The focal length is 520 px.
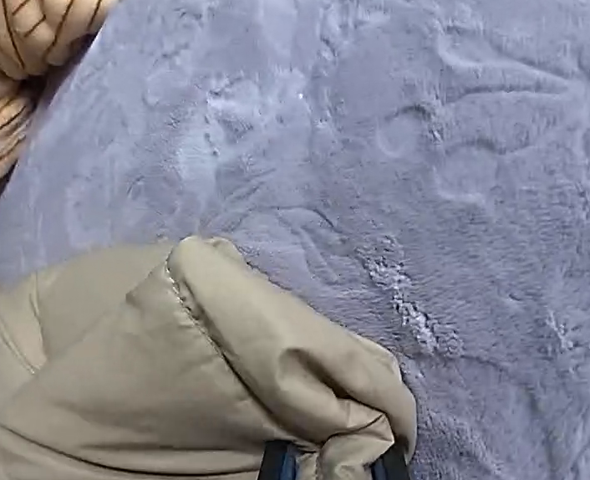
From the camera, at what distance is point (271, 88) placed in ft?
0.502

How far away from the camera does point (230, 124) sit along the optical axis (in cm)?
16.2

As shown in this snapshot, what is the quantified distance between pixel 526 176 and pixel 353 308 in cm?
4.8

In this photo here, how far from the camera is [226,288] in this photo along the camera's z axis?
0.097 m

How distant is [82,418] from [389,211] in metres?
0.087

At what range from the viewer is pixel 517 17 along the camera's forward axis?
4.04 inches

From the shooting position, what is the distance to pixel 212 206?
6.18 inches

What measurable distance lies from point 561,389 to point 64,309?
0.138 metres

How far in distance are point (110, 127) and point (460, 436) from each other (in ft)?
0.652

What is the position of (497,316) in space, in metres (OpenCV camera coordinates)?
(0.038, 0.014, 0.091)

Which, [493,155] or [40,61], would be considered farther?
[40,61]

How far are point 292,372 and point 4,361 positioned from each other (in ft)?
0.420

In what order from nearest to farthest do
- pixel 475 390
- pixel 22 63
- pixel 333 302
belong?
pixel 475 390 < pixel 333 302 < pixel 22 63

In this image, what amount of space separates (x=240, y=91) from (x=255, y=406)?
0.106 meters

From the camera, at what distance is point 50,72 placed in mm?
365

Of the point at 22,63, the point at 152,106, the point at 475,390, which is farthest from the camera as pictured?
the point at 22,63

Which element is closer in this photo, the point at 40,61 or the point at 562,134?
the point at 562,134

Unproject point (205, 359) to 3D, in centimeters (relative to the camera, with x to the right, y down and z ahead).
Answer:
(-1.7, 2.2, 9.6)

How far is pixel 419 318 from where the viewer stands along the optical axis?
0.336ft

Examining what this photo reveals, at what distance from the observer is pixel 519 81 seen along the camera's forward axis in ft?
0.326

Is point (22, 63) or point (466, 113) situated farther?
point (22, 63)

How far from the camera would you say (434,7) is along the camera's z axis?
119 mm

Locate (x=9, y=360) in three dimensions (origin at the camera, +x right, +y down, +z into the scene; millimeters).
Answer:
(-102, 38, 159)
